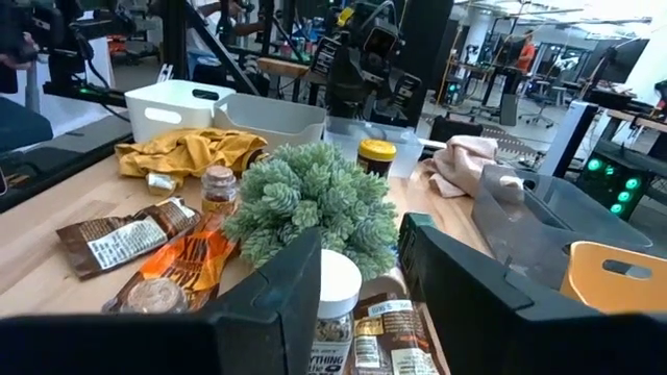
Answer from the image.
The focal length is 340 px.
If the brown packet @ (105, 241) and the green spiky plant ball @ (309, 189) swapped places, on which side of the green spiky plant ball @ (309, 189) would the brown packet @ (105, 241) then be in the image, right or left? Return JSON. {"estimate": "right"}
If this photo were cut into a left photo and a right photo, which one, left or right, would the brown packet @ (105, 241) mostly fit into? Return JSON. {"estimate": "left"}
